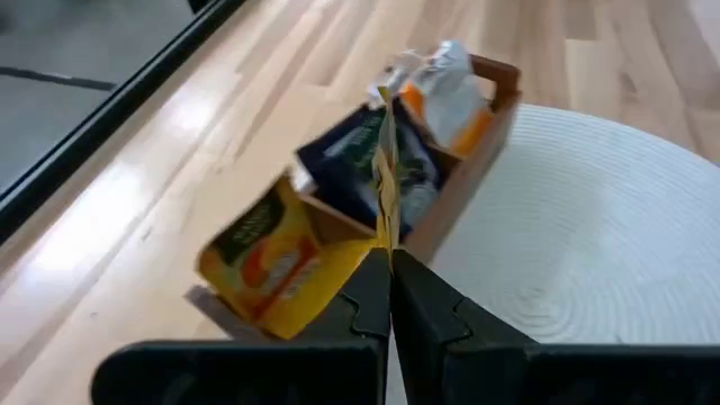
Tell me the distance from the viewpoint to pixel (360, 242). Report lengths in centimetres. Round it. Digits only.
20
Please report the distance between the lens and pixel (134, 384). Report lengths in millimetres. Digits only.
34
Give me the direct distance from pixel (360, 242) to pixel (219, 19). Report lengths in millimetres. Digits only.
458
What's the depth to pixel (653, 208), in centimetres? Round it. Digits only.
26
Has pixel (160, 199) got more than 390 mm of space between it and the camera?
no
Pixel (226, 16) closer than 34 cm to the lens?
no
